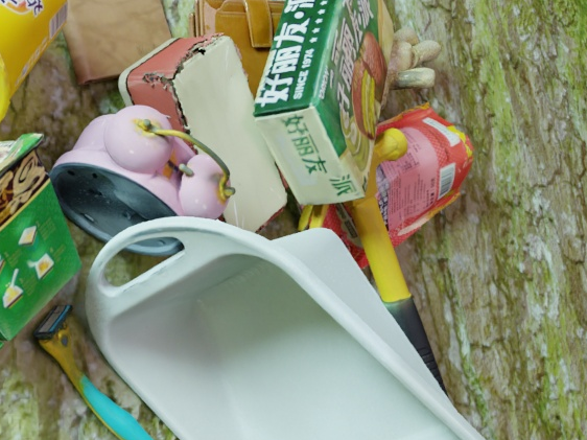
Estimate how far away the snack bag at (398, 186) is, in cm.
93.9
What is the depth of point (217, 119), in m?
0.754
